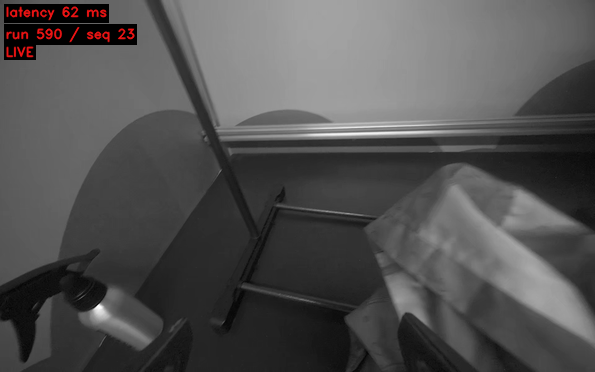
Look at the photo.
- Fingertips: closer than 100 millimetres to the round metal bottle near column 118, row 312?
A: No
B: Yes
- A
